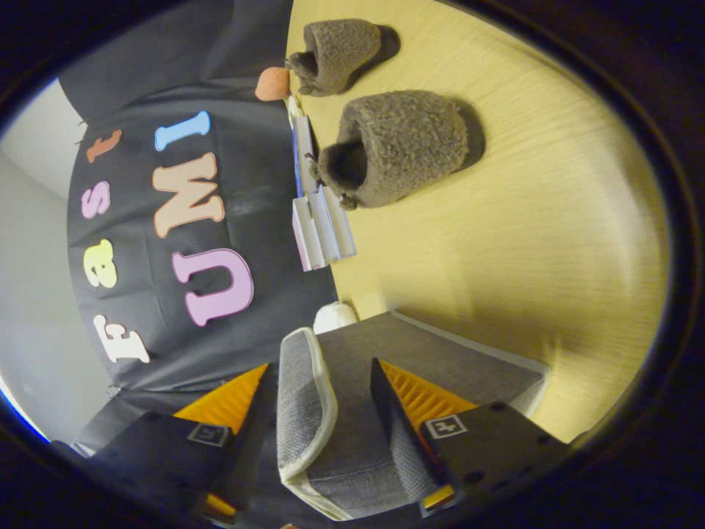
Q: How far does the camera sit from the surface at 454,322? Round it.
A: Maybe 9 in.
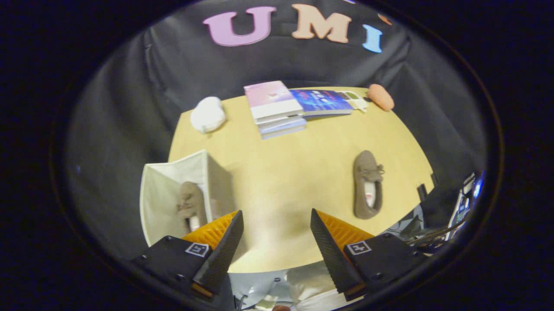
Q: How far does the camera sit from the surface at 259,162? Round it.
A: Maybe 17 in.
